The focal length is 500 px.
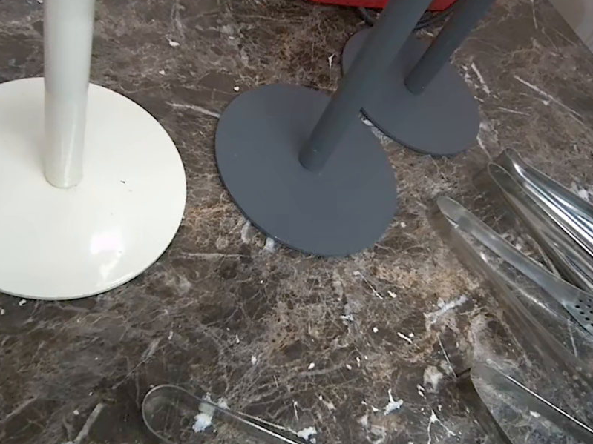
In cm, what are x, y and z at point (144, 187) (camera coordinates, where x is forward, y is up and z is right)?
(29.5, 2.0, -9.1)

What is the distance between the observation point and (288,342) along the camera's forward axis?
0.29 m

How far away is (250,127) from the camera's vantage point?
13.79 inches

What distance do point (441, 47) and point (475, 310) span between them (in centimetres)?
19.9

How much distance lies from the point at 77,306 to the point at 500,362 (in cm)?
26.7

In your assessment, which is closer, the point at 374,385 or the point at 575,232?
the point at 374,385

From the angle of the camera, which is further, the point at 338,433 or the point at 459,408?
the point at 459,408

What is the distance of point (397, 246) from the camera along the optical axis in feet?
1.16

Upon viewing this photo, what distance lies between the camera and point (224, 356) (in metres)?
0.27

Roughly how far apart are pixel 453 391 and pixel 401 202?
0.13 meters

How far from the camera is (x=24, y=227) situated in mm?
257

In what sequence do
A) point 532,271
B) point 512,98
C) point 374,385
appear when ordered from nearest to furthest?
point 374,385
point 532,271
point 512,98

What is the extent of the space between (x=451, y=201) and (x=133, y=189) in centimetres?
22.8

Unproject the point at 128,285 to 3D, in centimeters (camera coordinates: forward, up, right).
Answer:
(26.8, -3.2, -9.1)

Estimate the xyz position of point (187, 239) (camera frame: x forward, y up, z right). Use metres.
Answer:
(0.294, -0.010, -0.065)

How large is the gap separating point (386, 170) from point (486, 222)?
93mm

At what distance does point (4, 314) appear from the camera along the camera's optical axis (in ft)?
0.78

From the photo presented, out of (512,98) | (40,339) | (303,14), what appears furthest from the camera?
(512,98)

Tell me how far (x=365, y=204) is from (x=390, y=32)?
0.12 m

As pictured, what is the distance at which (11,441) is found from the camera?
0.709ft

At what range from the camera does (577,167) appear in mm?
491

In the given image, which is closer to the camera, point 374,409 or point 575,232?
point 374,409

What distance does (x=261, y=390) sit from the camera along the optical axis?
0.27 meters
